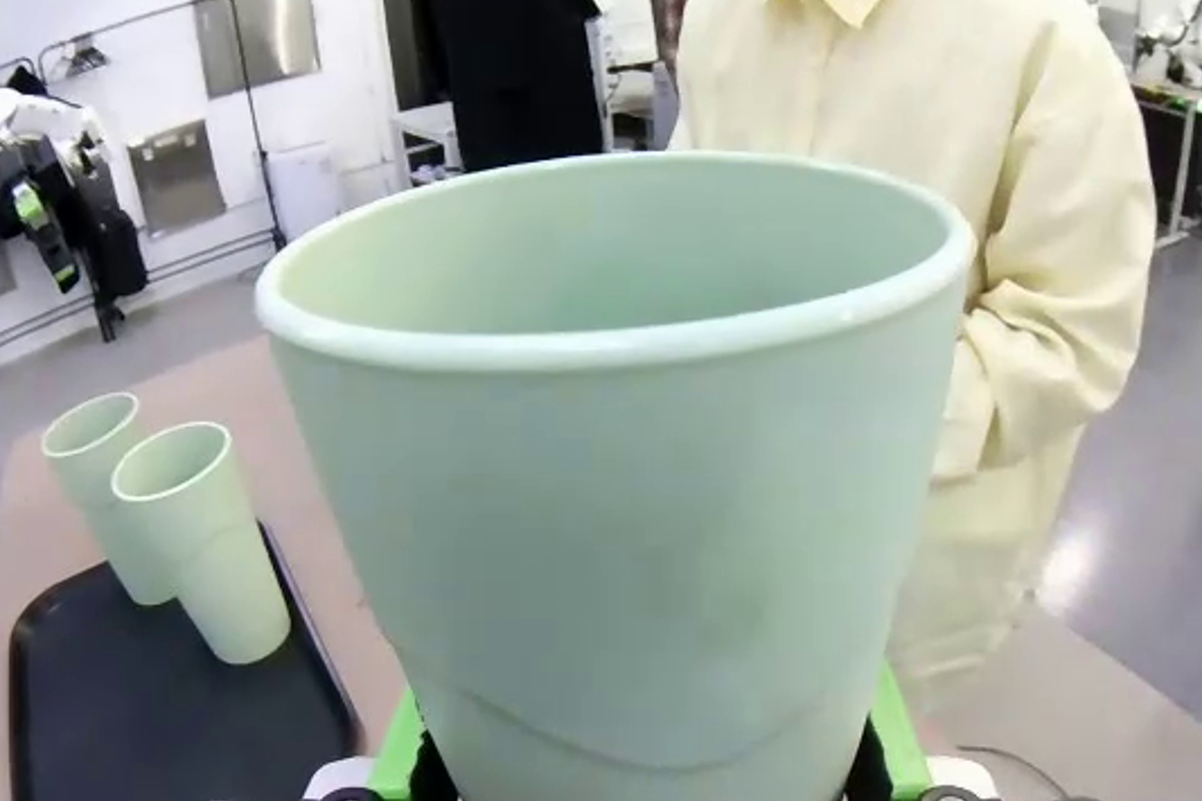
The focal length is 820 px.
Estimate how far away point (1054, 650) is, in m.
1.52
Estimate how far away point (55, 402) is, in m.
2.93
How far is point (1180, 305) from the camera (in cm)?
287.0
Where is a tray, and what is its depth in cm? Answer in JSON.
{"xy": [136, 729], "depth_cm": 48.0}
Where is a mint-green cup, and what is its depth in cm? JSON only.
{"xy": [621, 398], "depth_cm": 6.2}
